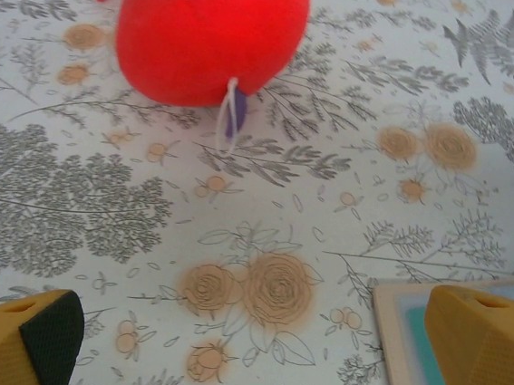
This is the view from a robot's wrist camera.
Relative to the gripper, where exactly is the red plush toy located at (x=208, y=24): left/right, above/below, ahead/behind? Answer: It's 2.2 cm to the left, 6.3 cm up and 13.0 cm forward.
